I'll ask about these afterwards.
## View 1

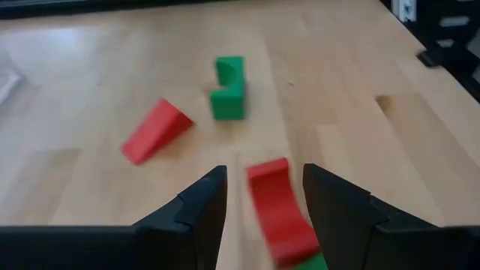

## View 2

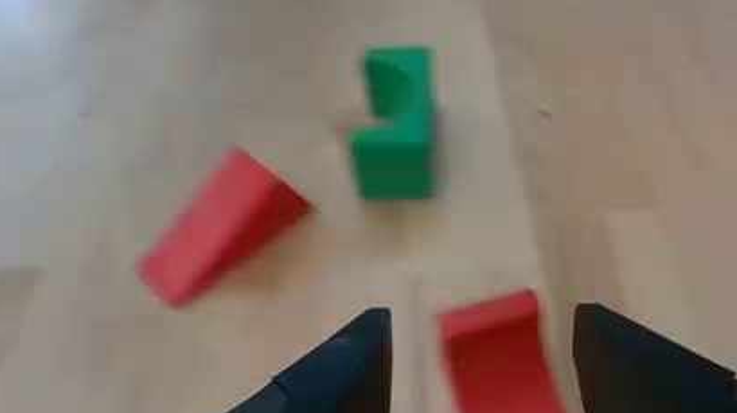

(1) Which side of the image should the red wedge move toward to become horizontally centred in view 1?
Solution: Right
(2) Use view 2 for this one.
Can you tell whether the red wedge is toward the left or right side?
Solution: Left
